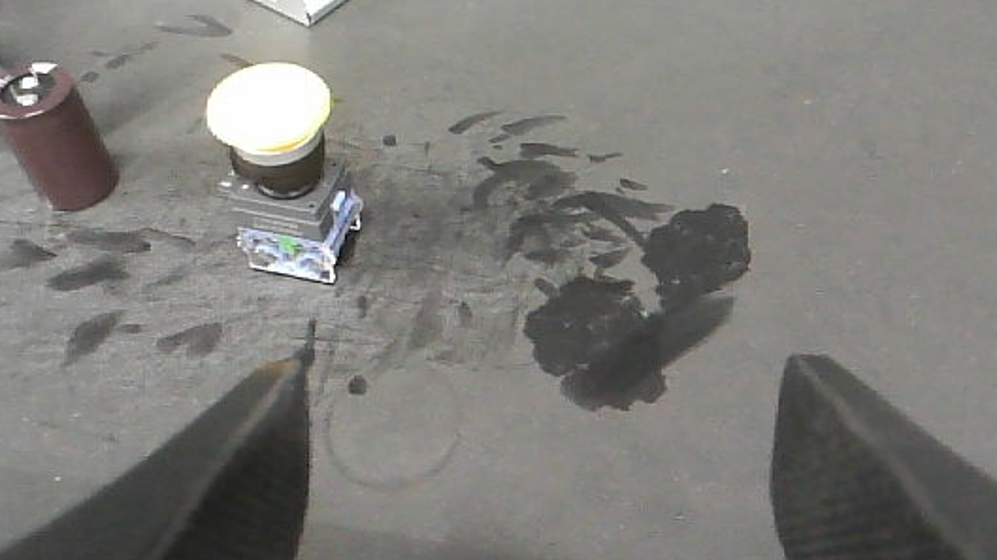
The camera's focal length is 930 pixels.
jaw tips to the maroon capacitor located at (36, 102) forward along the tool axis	0.224 meters
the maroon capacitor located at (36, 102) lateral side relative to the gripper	Left
